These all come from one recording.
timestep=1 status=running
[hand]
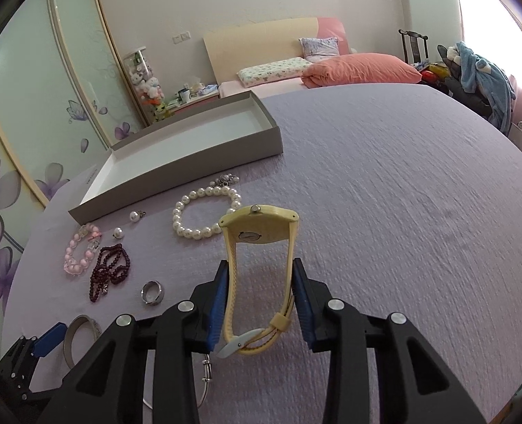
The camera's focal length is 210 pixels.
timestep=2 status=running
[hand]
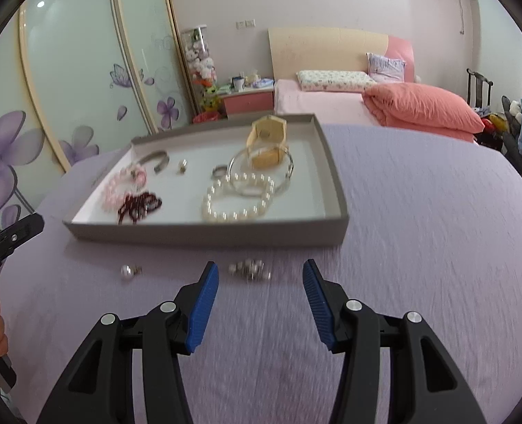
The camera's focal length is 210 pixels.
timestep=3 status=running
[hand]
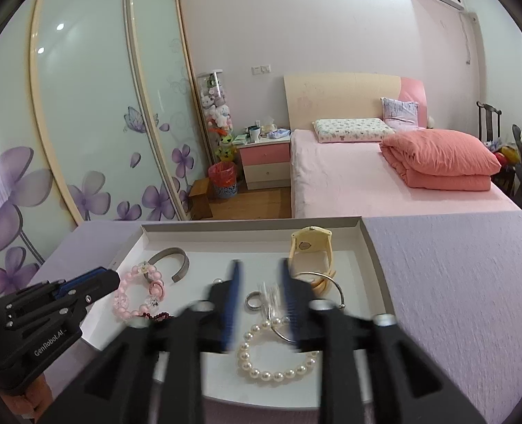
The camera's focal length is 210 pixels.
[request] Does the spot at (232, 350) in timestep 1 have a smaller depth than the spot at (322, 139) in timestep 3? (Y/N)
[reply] Y
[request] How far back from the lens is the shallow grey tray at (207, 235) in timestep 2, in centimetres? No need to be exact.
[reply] 16
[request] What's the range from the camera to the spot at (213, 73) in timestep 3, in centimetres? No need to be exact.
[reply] 161
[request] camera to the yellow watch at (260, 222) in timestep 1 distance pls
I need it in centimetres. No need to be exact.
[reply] 12
